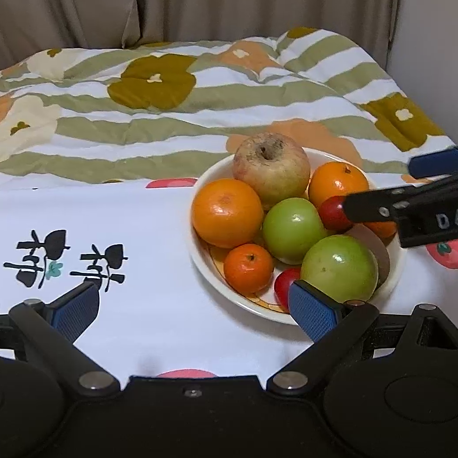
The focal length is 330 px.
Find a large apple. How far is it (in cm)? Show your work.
Pixel: (292, 228)
Endpoints: (269, 252), (313, 206)
Size in pixels = sqrt((313 - 269)**2 + (252 - 206)**2) = 64 px
Physical size ~ 5.0 cm
Depth = focal length * physical size / size in pixels = 330 * 5.0 / 64 = 25.8 cm
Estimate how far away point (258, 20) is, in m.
1.112
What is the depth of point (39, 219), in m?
0.330
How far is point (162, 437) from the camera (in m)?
0.047
